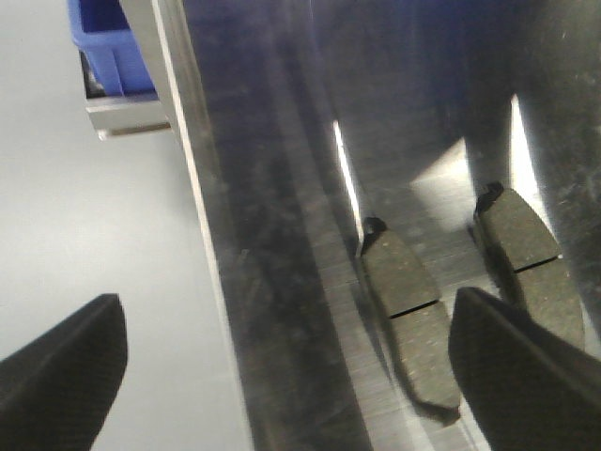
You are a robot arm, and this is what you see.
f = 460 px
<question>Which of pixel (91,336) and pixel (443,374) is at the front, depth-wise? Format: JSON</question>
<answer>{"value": "pixel (91,336)"}</answer>
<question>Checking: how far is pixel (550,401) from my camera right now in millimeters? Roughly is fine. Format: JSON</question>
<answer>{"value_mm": 77}</answer>
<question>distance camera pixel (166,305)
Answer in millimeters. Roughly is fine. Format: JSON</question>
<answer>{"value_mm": 1026}</answer>
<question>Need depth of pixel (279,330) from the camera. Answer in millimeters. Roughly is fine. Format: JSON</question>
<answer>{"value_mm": 264}</answer>
